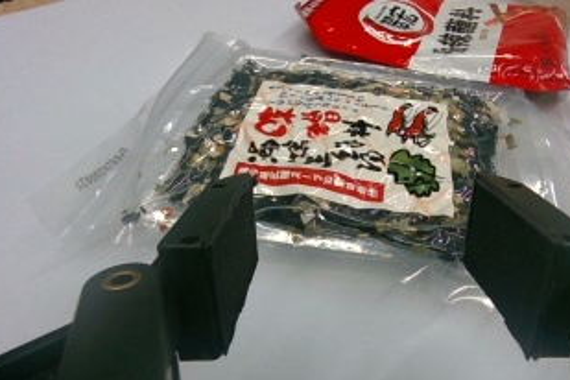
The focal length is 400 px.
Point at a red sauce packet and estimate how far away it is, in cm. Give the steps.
Position in the image: (493, 43)
Edges: (312, 31), (566, 51)
Size in pixels = √((566 - 312)² + (51 - 31)²) = 255 px
Real size ≈ 18.5 cm
Depth = focal length · real size / size in pixels = 400 · 18.5 / 255 = 29.0 cm
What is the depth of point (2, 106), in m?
0.25
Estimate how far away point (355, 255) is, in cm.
18.2
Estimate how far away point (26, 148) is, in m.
0.23
